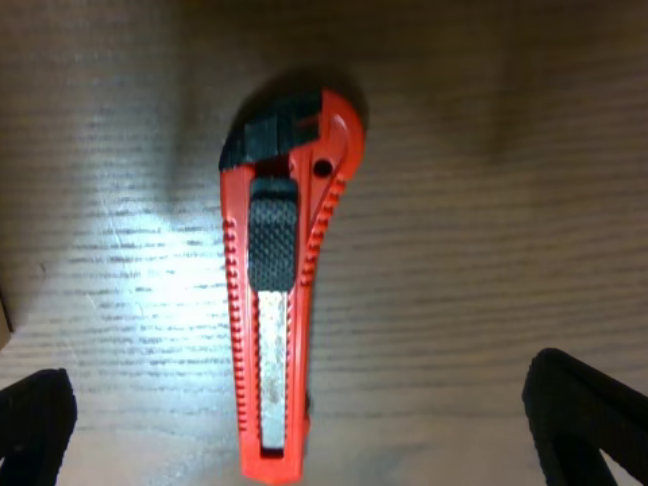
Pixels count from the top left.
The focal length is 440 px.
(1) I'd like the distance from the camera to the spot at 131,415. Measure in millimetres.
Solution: 162 millimetres
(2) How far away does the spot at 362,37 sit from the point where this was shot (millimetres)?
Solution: 112 millimetres
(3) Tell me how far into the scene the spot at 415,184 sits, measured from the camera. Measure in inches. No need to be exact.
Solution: 5 inches
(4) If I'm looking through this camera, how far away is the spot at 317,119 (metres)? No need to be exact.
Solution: 0.11 metres
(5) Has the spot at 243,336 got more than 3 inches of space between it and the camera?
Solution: Yes
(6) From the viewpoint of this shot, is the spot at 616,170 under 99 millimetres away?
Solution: No
